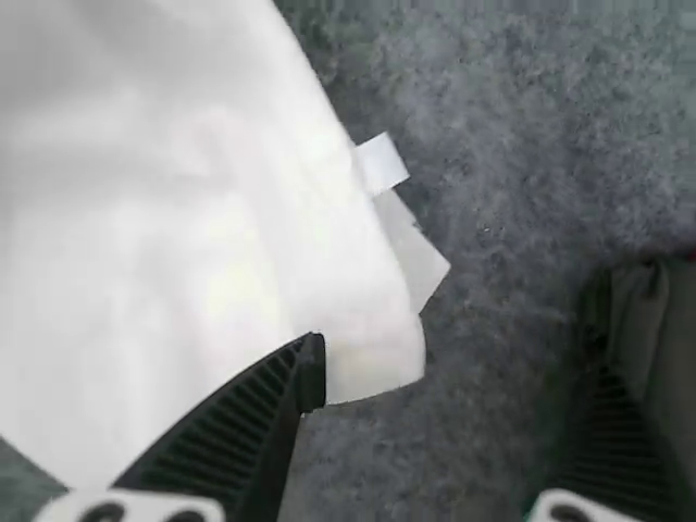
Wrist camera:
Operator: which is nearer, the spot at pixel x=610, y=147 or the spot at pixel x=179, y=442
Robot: the spot at pixel x=179, y=442
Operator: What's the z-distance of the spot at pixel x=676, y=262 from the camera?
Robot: 6.9 inches
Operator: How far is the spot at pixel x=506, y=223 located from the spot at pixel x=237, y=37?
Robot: 4.6 inches
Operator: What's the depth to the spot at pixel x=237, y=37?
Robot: 5.6 inches
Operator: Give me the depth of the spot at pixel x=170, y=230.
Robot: 5.4 inches
